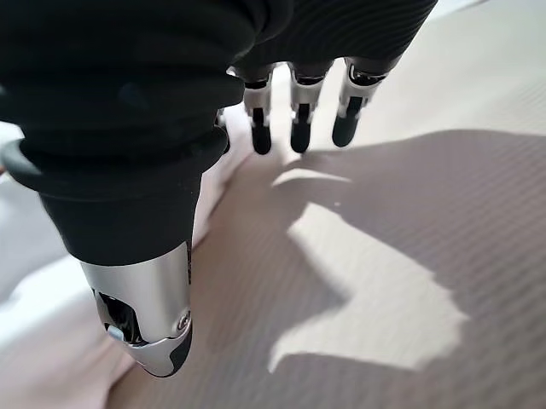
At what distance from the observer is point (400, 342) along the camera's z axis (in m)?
0.087

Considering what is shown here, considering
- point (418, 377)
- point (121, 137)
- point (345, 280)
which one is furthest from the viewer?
point (345, 280)

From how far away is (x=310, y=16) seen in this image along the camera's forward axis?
0.282 feet

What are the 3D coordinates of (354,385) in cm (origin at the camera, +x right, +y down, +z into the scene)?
(3.0, 5.3, 8.6)

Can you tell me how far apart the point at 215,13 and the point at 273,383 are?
10.8cm

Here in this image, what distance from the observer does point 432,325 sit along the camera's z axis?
86 mm

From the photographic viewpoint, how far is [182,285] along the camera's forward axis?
0.075m

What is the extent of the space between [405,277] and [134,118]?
10.1cm

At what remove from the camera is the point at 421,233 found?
0.109 m

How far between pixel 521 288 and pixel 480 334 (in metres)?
0.019

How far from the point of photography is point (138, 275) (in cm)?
6.4

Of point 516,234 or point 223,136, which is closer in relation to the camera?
point 223,136

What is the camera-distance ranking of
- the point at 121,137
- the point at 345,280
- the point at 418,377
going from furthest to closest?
the point at 345,280 > the point at 418,377 > the point at 121,137

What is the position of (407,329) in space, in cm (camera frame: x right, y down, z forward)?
(4.8, 3.7, 8.9)

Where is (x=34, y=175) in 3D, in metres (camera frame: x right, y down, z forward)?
(-0.041, -0.008, 0.048)

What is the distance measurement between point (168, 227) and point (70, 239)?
21 mm

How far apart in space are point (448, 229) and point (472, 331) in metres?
0.040

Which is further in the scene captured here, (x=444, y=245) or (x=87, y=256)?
(x=444, y=245)

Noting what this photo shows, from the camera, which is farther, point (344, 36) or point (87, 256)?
point (344, 36)

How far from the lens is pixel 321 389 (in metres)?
0.090

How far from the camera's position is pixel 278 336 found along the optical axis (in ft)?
0.352

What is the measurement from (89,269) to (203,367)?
7.0 cm

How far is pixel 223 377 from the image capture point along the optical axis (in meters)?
0.106
